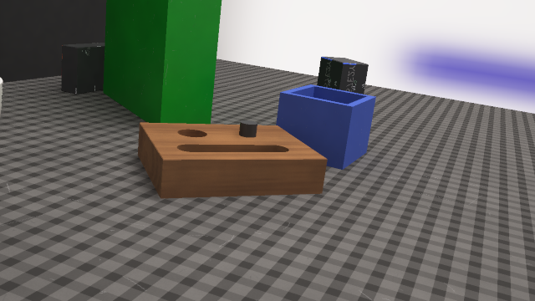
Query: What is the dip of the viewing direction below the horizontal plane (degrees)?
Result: 16
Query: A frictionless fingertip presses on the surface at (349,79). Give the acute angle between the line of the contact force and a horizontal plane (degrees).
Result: 0
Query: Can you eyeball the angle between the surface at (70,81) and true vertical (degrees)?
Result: 0
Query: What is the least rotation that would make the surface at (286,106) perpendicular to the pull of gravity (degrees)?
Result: 90
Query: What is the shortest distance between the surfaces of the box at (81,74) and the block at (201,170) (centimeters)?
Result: 25.2
